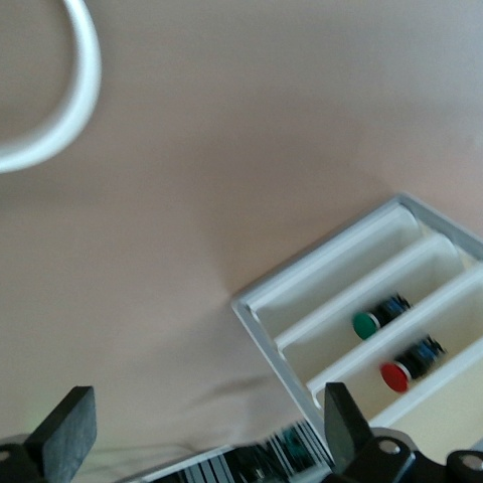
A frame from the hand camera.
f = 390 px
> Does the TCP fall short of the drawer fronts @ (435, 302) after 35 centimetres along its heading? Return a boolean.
False
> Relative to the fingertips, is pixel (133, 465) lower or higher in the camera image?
Lower
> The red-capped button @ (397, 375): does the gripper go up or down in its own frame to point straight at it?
Down
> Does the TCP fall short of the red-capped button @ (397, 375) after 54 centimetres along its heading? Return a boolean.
False
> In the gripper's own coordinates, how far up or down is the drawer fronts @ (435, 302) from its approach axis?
2.5 centimetres down
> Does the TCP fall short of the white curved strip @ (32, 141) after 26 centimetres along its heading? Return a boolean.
False
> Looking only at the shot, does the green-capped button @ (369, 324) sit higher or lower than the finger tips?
Higher
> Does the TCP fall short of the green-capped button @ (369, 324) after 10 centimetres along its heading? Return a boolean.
True
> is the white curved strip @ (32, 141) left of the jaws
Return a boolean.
True
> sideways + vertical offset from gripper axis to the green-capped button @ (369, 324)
17.5 centimetres to the right, 6.4 centimetres down
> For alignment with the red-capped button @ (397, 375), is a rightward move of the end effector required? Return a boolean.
True
